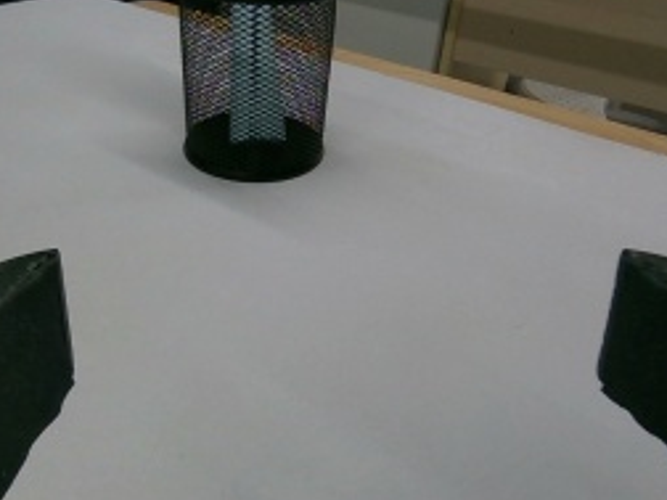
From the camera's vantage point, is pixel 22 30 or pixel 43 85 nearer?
pixel 43 85

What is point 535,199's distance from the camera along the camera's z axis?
0.323 metres

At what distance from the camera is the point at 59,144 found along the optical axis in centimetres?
32.7

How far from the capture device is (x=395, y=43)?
1.541m

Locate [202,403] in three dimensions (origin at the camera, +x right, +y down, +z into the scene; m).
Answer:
(-0.043, 0.051, 0.188)

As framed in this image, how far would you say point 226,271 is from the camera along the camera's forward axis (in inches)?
9.64

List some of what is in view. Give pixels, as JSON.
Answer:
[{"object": "mesh cup", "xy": [255, 70]}]

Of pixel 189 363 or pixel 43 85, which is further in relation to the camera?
pixel 43 85

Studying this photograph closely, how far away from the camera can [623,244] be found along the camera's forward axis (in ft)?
0.960

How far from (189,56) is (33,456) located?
0.202 metres

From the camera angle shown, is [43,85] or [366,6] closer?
[43,85]

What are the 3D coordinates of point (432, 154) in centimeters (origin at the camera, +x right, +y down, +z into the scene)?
(6.0, -5.8, 35.8)

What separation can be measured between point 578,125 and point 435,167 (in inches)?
7.11

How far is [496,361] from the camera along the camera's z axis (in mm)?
218

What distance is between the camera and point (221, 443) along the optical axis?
177 millimetres

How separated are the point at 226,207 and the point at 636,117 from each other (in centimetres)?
203.6

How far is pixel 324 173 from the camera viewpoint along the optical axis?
326 mm

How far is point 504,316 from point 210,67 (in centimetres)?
17.8
